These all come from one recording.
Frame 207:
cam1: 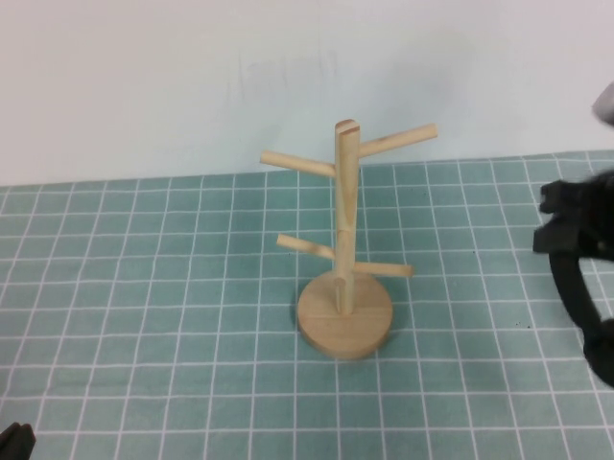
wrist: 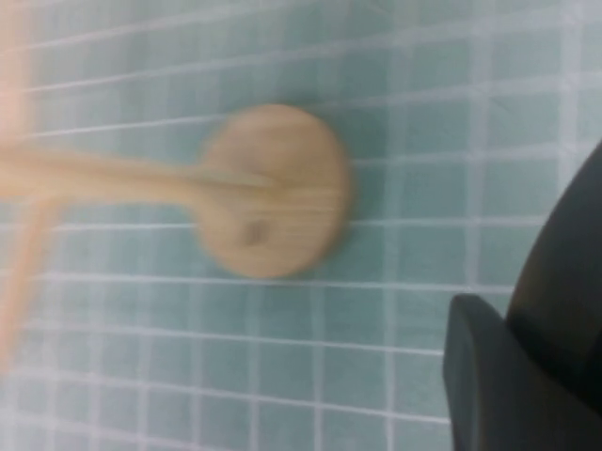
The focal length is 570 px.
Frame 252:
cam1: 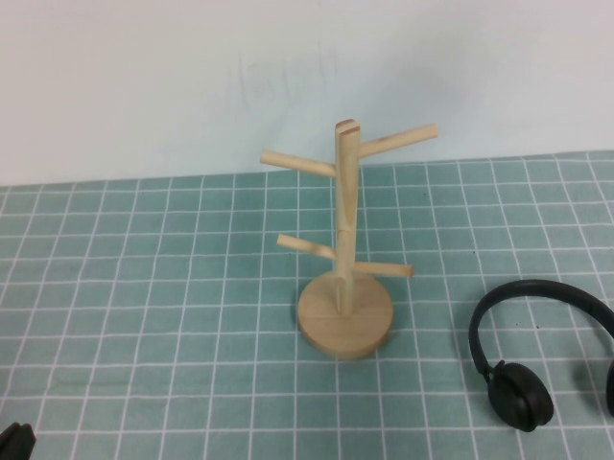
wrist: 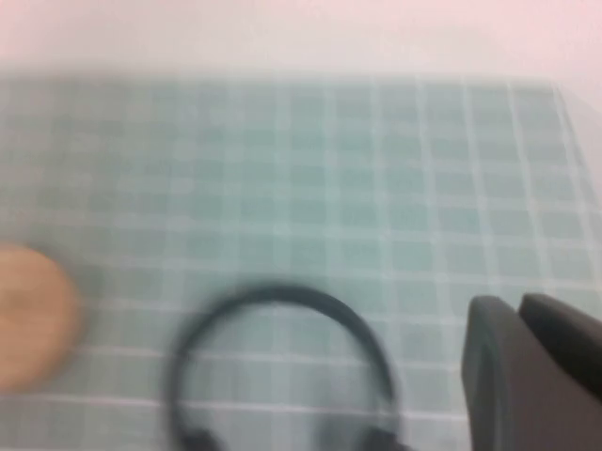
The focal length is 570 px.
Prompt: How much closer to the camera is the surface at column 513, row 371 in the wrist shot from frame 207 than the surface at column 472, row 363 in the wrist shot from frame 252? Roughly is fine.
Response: 20 mm

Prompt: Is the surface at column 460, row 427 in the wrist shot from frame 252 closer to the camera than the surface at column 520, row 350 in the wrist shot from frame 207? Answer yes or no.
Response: no

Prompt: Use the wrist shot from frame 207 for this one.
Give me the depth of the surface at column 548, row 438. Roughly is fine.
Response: around 70 mm

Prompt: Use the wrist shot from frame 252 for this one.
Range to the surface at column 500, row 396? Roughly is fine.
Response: around 80 mm

